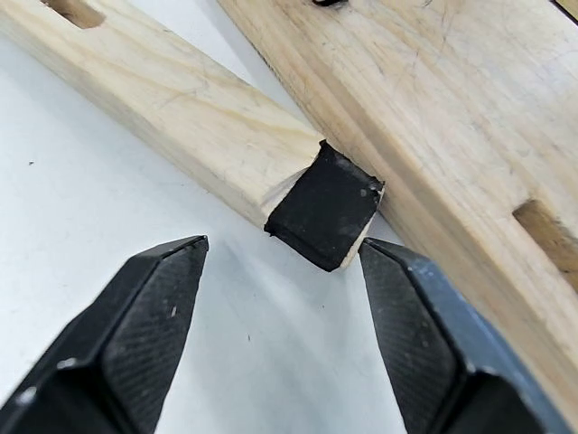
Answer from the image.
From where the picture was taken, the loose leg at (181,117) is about 10 cm away.
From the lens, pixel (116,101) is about 10 cm away.
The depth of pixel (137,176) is 11 cm.
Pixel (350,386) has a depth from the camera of 10 cm.
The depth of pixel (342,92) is 10 cm.
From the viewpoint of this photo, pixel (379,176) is 10 cm away.
